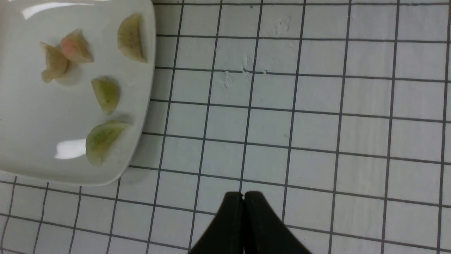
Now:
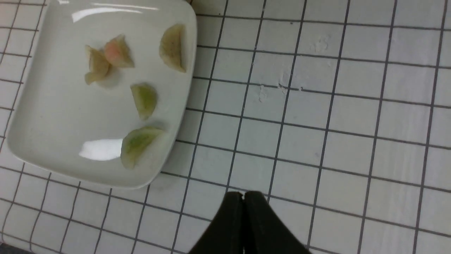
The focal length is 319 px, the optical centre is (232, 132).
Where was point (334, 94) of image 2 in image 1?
[298, 74]
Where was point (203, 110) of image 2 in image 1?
[169, 101]
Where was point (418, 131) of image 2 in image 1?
[381, 105]
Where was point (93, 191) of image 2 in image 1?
[62, 192]
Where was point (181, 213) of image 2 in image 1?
[155, 205]
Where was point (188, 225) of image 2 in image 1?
[163, 216]
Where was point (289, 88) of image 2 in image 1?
[254, 72]
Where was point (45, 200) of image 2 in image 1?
[13, 205]
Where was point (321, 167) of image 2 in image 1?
[290, 147]
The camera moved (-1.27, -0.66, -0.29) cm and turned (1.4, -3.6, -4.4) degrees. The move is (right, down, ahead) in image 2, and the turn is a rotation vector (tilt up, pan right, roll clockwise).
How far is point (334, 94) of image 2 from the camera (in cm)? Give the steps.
Match in image 1: (298, 74)
Lens distortion: small
Without the rotation = (298, 74) rotated by (-1.4, 3.6, 4.4) degrees = (323, 87)
Disparity in x = 323 - 334 = -11 px
Pixels from centre = 323 - 232 = 91 px
Depth = (focal length * move right - pixels from centre * move ahead) / disparity = (319 * (-1.27) - 91 * (-0.29)) / (-11) = (-405.13 - (-26.39)) / (-11) = -378.74 / (-11) = 34.4 cm
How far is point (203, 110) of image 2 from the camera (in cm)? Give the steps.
Match in image 1: (169, 101)
Lens distortion: small
Without the rotation = (169, 101) rotated by (-1.4, 3.6, 4.4) degrees = (192, 105)
Disparity in x = 192 - 203 = -11 px
Pixels from centre = 192 - 232 = -40 px
Depth = (focal length * move right - pixels from centre * move ahead) / disparity = (319 * (-1.27) - (-40) * (-0.29)) / (-11) = (-405.13 - 11.6) / (-11) = -416.73 / (-11) = 37.9 cm
